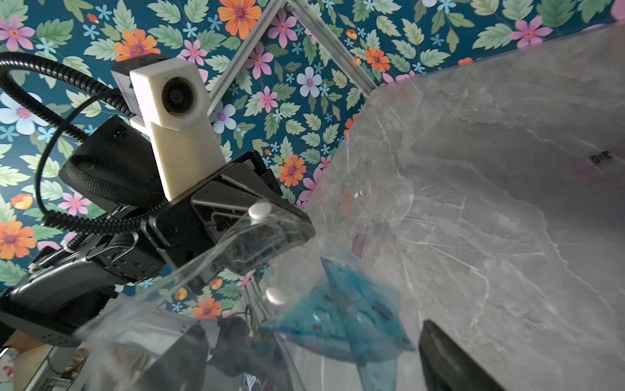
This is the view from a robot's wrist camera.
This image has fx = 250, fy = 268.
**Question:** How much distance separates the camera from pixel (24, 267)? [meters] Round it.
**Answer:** 0.59m.

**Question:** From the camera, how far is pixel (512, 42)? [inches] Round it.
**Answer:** 19in.

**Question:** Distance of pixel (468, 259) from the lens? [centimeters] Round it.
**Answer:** 36cm.

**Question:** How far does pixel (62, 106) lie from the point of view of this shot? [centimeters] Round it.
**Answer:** 56cm.

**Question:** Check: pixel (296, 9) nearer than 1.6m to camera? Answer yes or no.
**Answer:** Yes.

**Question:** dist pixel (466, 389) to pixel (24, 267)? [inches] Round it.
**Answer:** 36in.

